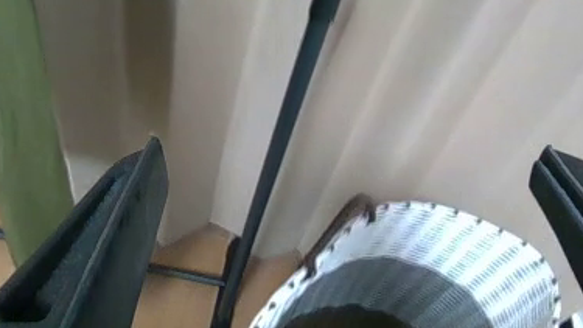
(1) Depth difference? the point at 143,126 vs. the point at 31,140. Report lengths in m.
Solution: ~0.387 meters
(2) Depth to the point at 114,3, please. Report lengths in m.
Solution: ~0.702 meters
(3) I want to know how far the point at 484,314 is from the camera. Report lengths in m.
Solution: ~0.778 meters
(4) Which would the camera see as farther away: the point at 42,195 or the point at 178,322?
Solution: the point at 178,322
(5) For this image, determine the depth of the point at 22,45. Report lengths in m.
Solution: ~0.431 meters
(6) If I drew a straight line from the point at 484,314 to the point at 114,3, how long would it be in m?
Solution: ~0.717 meters
